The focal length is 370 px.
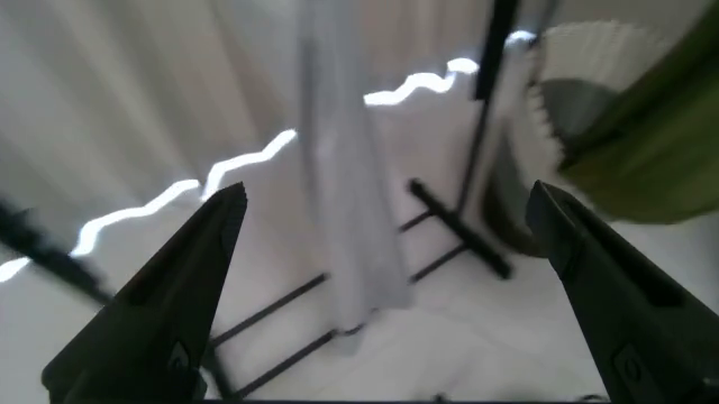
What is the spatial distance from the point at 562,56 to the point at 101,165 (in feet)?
4.21

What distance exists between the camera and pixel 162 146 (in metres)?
1.08

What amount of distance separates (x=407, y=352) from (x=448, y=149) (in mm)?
717

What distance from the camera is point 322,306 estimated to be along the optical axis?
933 millimetres

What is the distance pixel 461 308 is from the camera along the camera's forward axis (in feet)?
3.01

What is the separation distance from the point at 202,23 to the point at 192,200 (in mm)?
526

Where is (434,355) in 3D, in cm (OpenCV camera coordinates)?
(18.4, 35.4, 85.0)

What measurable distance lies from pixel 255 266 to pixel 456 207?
0.61 m

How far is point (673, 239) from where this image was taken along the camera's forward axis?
0.99 meters

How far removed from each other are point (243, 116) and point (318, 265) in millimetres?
553

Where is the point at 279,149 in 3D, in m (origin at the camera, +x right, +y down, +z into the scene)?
(-0.271, -0.191, 1.307)

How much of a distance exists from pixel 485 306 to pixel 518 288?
0.343 feet

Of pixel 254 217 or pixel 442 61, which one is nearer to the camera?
pixel 254 217

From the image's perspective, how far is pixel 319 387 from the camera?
81.7 centimetres

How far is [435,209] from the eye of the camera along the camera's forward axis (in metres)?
1.10

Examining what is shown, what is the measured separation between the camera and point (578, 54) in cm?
94.4

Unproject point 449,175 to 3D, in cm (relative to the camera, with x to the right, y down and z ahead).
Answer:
(31.1, -9.1, 120.4)

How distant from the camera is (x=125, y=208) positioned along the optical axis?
1.12m

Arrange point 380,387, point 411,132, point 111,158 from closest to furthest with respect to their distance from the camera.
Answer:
point 380,387 → point 111,158 → point 411,132

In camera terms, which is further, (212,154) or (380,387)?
(212,154)

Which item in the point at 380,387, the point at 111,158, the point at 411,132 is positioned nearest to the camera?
the point at 380,387

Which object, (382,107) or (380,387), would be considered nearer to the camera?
(380,387)

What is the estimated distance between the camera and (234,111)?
115.9 centimetres
